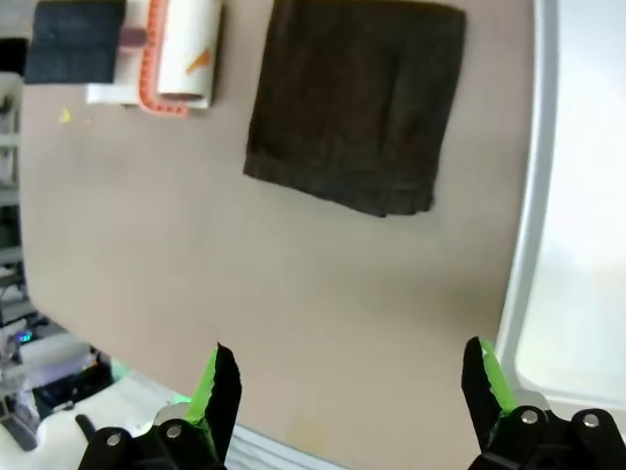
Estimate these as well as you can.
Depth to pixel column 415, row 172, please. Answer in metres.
It's 0.289 metres away.

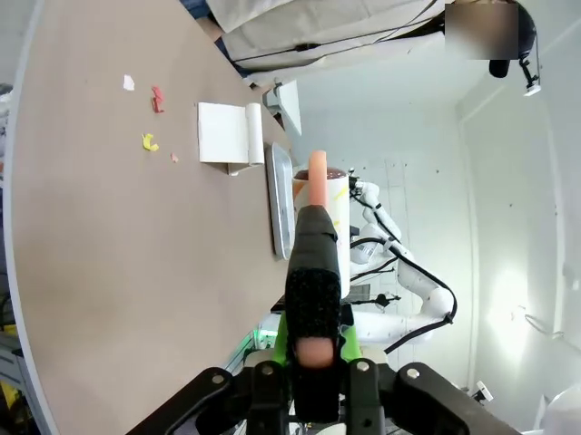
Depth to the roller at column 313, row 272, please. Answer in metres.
It's 0.101 metres away.

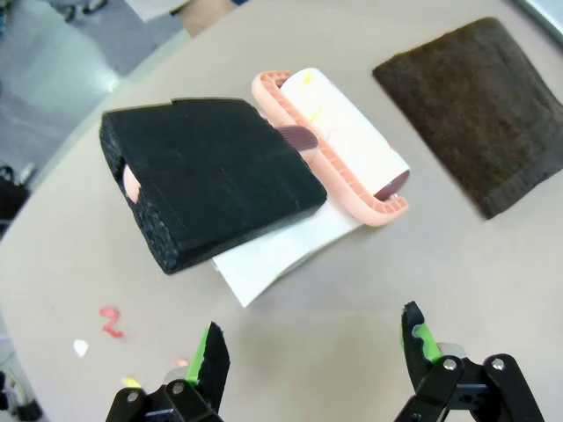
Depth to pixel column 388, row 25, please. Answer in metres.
It's 0.266 metres away.

